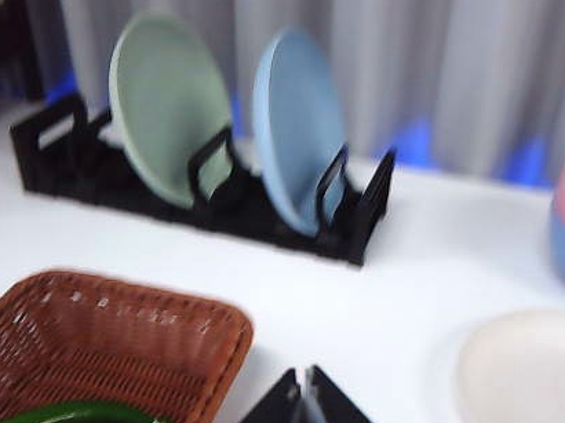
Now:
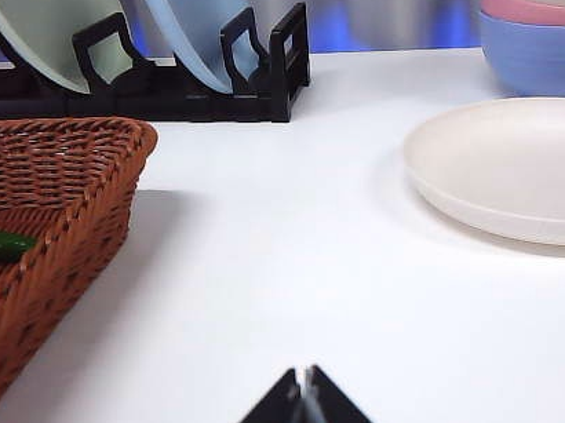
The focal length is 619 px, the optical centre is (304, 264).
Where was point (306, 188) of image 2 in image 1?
[368, 364]
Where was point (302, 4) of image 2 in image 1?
[391, 156]
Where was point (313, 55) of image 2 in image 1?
[393, 168]
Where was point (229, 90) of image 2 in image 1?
[313, 233]
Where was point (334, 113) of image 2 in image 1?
[403, 262]
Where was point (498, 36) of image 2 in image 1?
[564, 237]
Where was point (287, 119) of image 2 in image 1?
[361, 261]
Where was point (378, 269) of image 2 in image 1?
out of view
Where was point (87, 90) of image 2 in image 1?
[190, 206]
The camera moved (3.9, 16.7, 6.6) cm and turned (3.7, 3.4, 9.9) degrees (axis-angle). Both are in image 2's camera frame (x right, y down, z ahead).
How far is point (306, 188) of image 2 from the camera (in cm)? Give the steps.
Same point in image 1: (368, 364)
Lens distortion: small
With the camera's turn undone = (368, 364) rotated by (-3.7, -3.4, -9.9) degrees = (352, 395)
Disparity in y = 395 - 188 = 207 px
Pixels from centre = 395 - 264 = 131 px
Depth = (focal length * move down - pixels from centre * move ahead) / disparity = (619 * 16.7 - 131 * 6.6) / 207 = (10337.3 - 864.6) / 207 = 9472.7 / 207 = 45.8 cm
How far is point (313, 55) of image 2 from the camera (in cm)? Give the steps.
Same point in image 1: (393, 168)
Lens distortion: small
With the camera's turn undone = (393, 168) rotated by (-3.7, -3.4, -9.9) degrees = (341, 198)
Disparity in y = 198 - 55 = 143 px
Pixels from centre = 198 - 264 = -66 px
Depth = (focal length * move down - pixels from centre * move ahead) / disparity = (619 * 16.7 - (-66) * 6.6) / 143 = (10337.3 - (-435.6)) / 143 = 10772.9 / 143 = 75.3 cm
